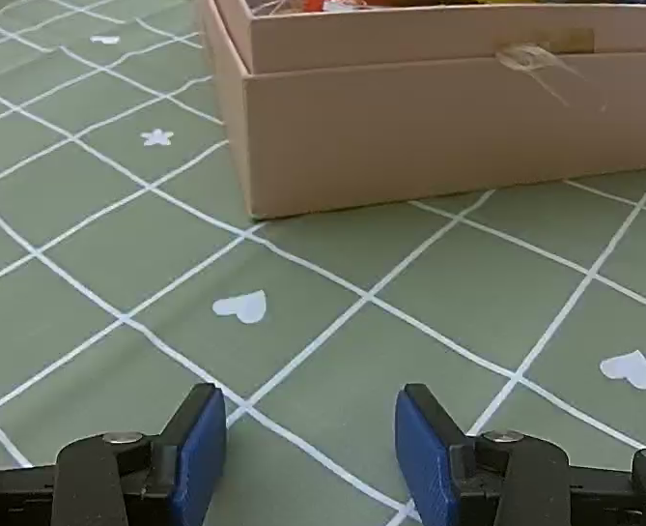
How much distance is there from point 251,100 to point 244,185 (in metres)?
0.038

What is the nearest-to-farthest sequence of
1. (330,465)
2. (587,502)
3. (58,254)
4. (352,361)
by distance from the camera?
(587,502) → (330,465) → (352,361) → (58,254)

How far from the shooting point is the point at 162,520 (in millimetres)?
100

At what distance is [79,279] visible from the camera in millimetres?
214

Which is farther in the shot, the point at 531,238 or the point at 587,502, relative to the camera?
the point at 531,238

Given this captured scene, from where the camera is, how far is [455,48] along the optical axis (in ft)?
0.708

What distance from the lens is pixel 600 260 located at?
221mm

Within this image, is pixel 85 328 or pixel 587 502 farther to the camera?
pixel 85 328

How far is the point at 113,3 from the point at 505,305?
0.328 m

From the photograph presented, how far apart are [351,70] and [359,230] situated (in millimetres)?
52

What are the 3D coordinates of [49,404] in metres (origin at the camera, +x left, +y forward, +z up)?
(0.070, 0.175, -0.037)

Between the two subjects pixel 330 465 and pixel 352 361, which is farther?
pixel 352 361

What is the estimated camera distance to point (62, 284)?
21.3 cm

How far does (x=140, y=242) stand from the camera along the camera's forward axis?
0.752ft

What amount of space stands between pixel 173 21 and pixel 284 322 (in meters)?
0.248

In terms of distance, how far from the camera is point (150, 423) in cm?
17.1

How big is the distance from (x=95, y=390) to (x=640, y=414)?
14.2 cm

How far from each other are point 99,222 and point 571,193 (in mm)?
166

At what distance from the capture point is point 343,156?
0.229 meters

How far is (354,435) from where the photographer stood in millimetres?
170

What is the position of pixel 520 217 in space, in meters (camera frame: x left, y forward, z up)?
(-0.067, 0.239, 0.015)

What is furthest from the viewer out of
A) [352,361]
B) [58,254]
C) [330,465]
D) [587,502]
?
[58,254]

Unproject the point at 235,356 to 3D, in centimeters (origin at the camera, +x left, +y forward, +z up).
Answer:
(2.3, 19.0, -2.5)
